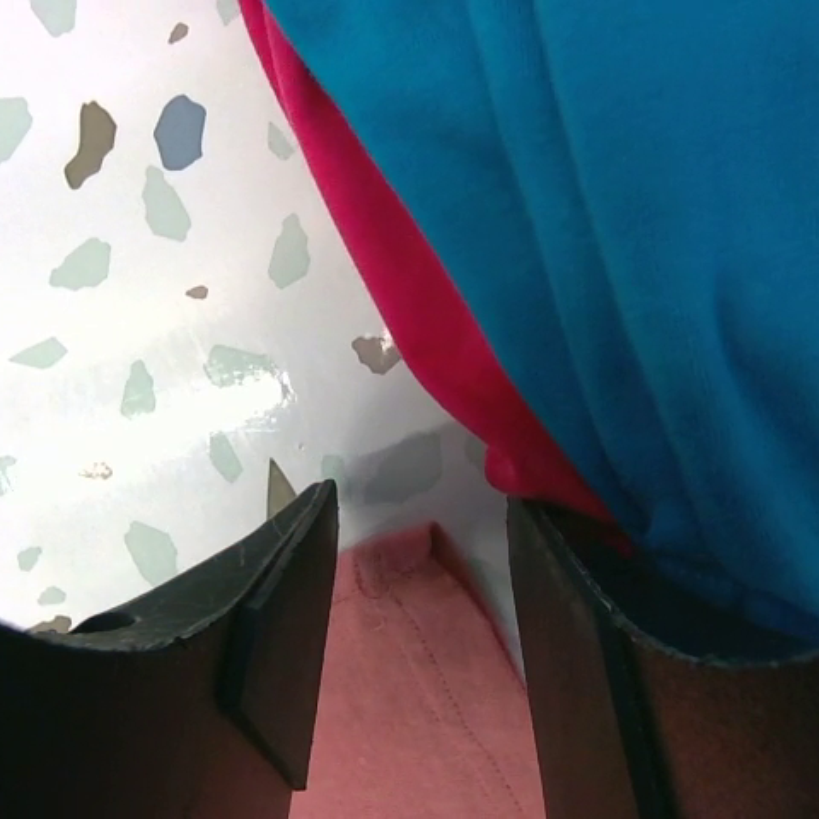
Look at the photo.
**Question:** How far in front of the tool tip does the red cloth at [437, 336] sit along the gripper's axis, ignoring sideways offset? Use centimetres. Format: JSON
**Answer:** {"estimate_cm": 0.6}

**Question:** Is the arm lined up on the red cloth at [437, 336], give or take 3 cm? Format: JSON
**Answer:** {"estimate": false}

